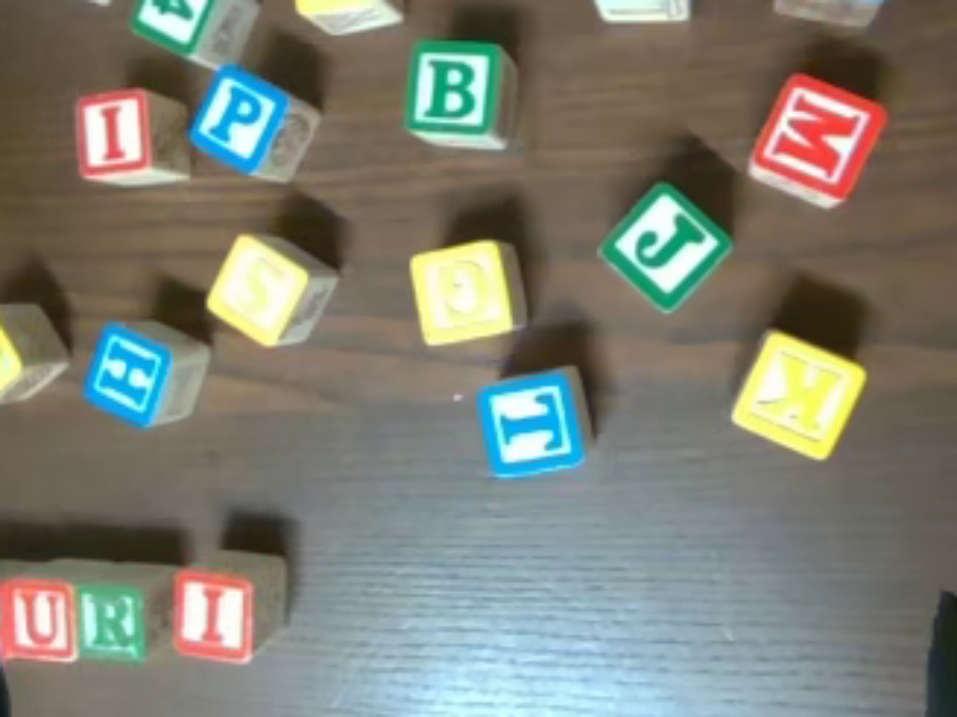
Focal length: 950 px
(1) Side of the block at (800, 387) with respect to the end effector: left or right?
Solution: right
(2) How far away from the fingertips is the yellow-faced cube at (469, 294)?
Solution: 22.0 centimetres
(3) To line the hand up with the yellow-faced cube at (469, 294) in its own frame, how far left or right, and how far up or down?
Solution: 0.7 centimetres to the right / 4.9 centimetres down
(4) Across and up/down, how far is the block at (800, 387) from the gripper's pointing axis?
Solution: 10.5 centimetres to the right / 6.4 centimetres down
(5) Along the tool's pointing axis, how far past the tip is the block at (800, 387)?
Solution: 17.9 centimetres
